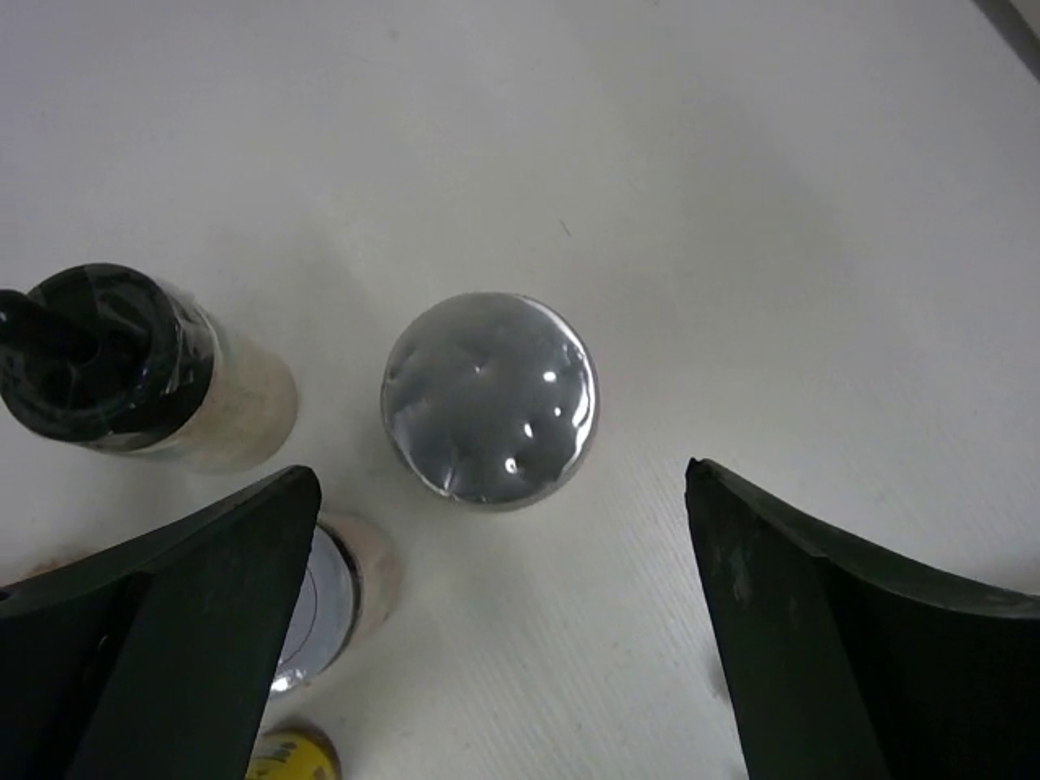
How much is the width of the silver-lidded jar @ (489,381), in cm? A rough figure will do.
6 centimeters

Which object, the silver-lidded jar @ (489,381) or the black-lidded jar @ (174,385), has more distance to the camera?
the black-lidded jar

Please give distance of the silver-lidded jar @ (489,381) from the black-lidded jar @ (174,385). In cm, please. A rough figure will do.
12 centimeters

